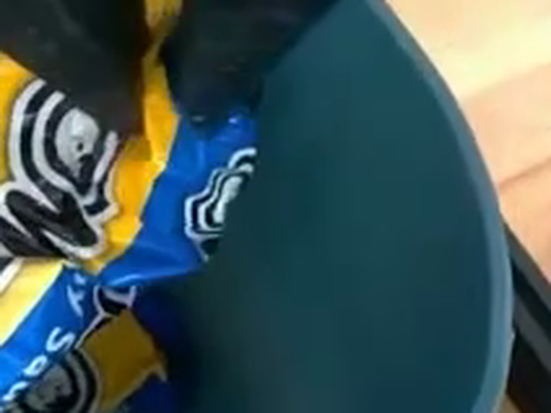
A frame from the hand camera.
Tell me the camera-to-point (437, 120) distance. 0.111 m
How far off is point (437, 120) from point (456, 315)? 0.025 m
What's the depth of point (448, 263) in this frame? 0.109 m
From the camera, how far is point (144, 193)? 0.111 m
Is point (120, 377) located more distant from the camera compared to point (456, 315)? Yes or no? yes
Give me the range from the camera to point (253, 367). 0.148 m
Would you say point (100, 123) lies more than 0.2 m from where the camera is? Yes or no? no
